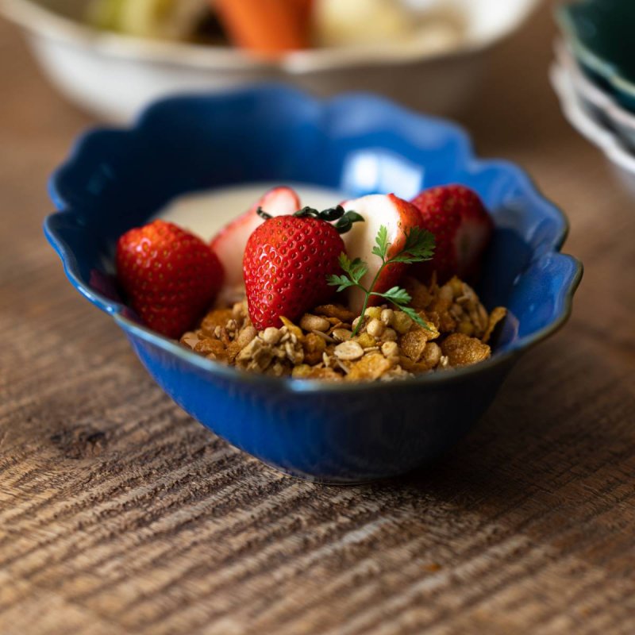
Estimate the physical length of the whole strawberry near x=292, y=263 from the picture. Best guess, 3.8 cm.
For the whole strawberry near x=292, y=263, is its width over 6.6 cm? Yes or no? No
teleop here, will the green herb sprig fit between the pads at 5.2 cm open? Yes or no? Yes
Where along the depth axis is the sliced strawberry near x=366, y=235, counting from the camera? 39.7 cm from the camera.
